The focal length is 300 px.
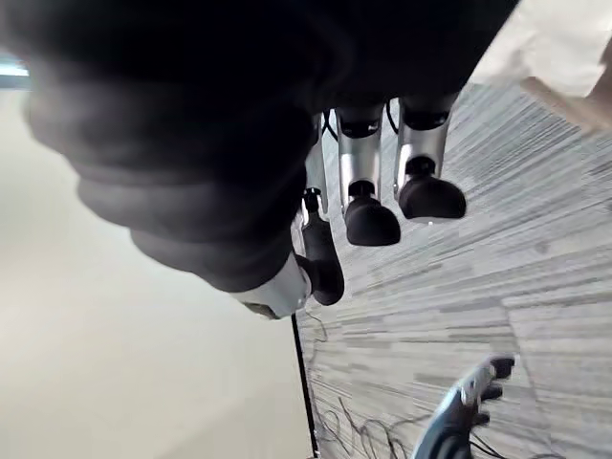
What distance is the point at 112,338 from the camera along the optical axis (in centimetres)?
136.6

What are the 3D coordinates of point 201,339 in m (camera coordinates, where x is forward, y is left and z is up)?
(1.524, 0.455, -0.483)

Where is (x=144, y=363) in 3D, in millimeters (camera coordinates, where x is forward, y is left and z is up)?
(1401, 678, -554)

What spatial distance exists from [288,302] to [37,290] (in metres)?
1.602

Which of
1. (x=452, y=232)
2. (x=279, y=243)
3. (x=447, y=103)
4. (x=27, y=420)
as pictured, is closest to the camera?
(x=279, y=243)

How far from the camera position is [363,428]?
1137mm

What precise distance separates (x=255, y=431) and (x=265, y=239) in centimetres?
176.5

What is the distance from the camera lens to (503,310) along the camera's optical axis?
2.347 ft

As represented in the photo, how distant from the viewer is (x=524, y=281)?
667 millimetres

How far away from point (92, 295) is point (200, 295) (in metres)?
0.470

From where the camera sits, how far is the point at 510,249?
68.7 centimetres

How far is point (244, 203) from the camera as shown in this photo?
0.063 m

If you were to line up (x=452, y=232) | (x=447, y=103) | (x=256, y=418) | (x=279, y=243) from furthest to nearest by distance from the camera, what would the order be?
(x=256, y=418) → (x=452, y=232) → (x=447, y=103) → (x=279, y=243)

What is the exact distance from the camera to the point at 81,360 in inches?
51.42

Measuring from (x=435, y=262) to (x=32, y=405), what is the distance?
1603 millimetres

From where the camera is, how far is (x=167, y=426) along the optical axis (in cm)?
139.1

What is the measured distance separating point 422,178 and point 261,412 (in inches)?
67.58

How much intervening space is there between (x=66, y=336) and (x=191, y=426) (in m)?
0.692

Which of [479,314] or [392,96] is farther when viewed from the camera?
[479,314]

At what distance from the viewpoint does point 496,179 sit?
702 millimetres

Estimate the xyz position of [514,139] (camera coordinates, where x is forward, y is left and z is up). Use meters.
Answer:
(0.656, -0.484, 0.228)

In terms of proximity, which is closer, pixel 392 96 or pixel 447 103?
pixel 392 96
